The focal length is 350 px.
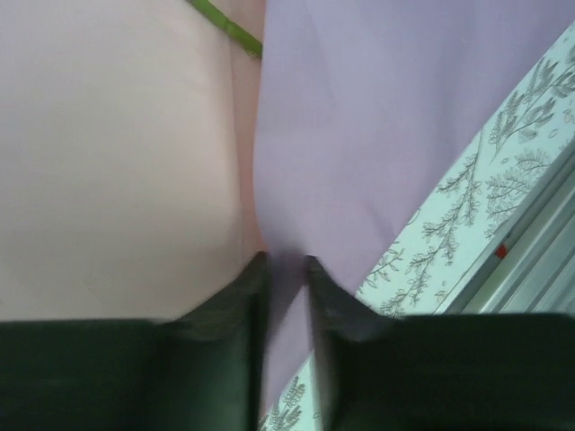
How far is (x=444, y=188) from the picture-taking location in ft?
0.63

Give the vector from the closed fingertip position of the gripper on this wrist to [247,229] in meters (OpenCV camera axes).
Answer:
(-0.017, -0.013, 0.001)

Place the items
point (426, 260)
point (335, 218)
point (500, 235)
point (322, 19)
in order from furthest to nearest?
point (500, 235) → point (426, 260) → point (335, 218) → point (322, 19)

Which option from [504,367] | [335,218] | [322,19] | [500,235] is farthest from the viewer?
[500,235]

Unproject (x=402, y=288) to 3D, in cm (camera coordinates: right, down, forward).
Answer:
(6.6, 4.0, 19.4)

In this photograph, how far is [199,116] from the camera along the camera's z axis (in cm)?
13.3

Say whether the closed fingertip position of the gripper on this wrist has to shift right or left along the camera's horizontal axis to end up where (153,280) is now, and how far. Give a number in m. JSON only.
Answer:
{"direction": "left", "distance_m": 0.053}

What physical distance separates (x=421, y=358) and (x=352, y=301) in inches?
2.41

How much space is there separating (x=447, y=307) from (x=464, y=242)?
41mm

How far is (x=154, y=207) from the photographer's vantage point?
0.436ft

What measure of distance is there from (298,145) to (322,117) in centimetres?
1.6

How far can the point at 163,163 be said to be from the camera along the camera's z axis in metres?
0.13

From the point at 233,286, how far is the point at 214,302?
0.01 meters

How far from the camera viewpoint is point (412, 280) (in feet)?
0.64

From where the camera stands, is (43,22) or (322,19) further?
(322,19)

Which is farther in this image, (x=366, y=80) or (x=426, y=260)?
(x=426, y=260)

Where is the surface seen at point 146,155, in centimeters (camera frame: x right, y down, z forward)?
(-5.0, -2.2, 12.8)

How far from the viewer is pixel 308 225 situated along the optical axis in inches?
6.29

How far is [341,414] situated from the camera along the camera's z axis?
5.8 cm

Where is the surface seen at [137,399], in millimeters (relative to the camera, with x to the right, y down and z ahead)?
(-12, 15, 29)

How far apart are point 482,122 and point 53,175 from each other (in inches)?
8.20

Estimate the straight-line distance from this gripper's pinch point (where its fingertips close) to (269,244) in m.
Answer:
0.01

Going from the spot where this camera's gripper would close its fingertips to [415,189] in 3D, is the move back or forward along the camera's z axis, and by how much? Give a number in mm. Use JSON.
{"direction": "forward", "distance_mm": 34}

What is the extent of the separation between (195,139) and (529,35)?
7.85 inches

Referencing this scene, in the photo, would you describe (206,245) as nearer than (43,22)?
No

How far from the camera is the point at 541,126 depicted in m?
0.22

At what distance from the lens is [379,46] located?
6.21 inches
